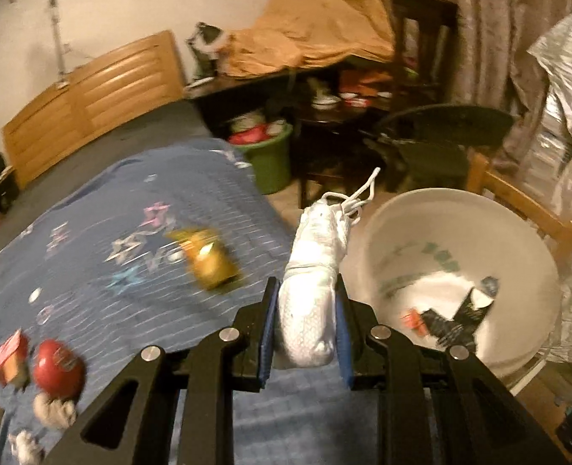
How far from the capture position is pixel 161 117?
1183 millimetres

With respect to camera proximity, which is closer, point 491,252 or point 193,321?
point 193,321

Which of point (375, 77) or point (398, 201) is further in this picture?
point (375, 77)

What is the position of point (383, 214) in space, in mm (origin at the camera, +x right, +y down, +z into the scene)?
(114, -20, 289)

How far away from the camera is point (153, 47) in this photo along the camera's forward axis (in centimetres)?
121.1

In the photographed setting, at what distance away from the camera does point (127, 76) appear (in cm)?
123.1

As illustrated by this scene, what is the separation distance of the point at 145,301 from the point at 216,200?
0.21 m

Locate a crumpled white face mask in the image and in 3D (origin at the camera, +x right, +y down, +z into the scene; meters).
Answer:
[310,277], at (0.010, 0.018, 0.104)

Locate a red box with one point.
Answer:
[7, 353]

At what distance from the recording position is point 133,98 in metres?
1.32

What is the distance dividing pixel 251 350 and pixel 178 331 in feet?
0.67

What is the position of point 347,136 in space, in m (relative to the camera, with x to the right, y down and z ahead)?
(0.326, -0.514, 1.298)

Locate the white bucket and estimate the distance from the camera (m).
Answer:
[515, 239], 0.242 m

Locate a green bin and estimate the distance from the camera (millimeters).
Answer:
(270, 159), 1221 millimeters

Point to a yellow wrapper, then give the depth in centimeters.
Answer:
(210, 260), 27.7 centimeters

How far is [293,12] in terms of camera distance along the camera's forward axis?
1.11 metres

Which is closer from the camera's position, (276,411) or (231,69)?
(276,411)

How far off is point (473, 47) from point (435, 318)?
1056mm

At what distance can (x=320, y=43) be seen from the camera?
107.8 cm

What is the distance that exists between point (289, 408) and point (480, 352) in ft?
0.94

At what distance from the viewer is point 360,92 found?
1122mm

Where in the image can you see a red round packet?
[58, 366]

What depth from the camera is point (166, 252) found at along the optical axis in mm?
336
